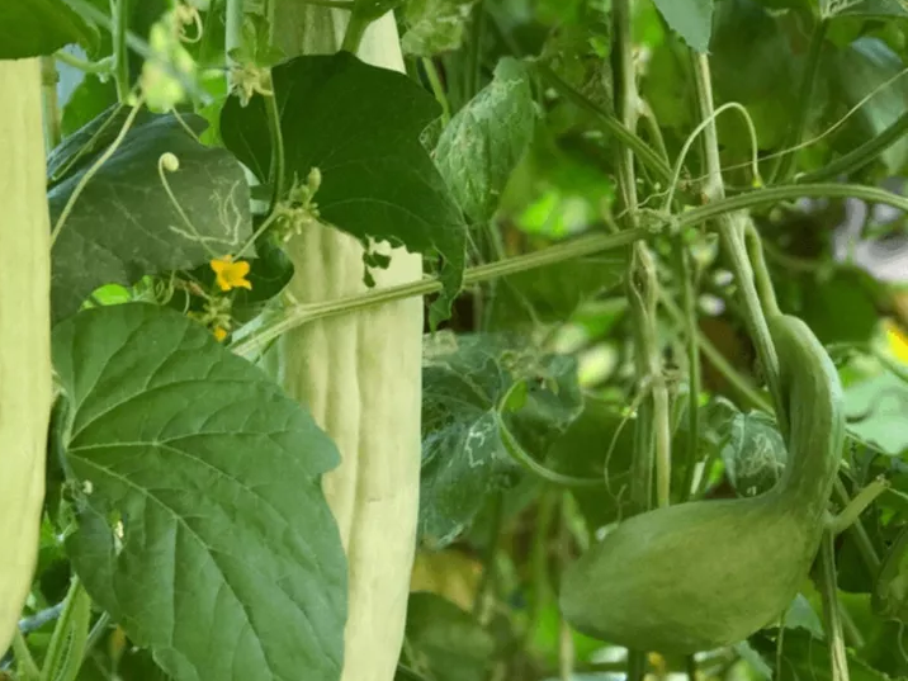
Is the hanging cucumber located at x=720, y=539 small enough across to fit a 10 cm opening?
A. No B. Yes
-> B.
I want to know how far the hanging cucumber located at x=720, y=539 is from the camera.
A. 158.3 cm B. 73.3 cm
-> B.
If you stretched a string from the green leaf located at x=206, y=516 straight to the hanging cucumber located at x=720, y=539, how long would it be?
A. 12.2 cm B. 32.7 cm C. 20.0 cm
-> C.
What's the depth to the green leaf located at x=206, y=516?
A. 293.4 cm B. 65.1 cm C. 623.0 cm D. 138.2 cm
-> B.
